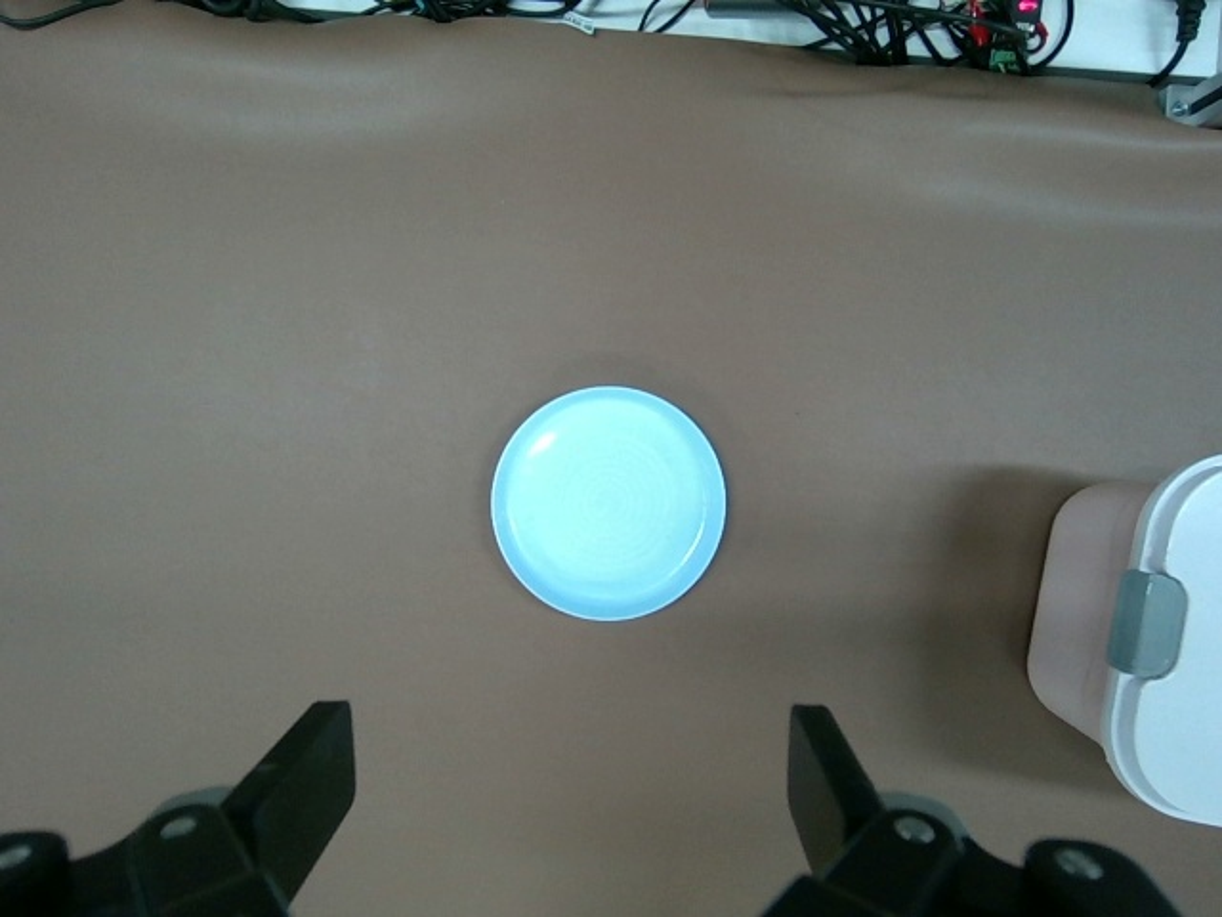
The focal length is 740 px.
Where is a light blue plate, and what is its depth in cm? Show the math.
Pixel: (606, 503)
Edge pixels: (556, 398), (661, 608)
Span in pixels = √((661 − 556)² + (608 − 398)²) = 235 px
Actual span ≈ 18.8 cm
Depth = focal length × actual span / span in pixels = 740 × 18.8 / 235 = 59.2 cm
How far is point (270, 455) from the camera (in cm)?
59.7
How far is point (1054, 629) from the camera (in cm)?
57.2
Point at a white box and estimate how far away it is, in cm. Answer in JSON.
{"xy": [1146, 648], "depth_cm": 45.6}
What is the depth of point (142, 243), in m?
0.593
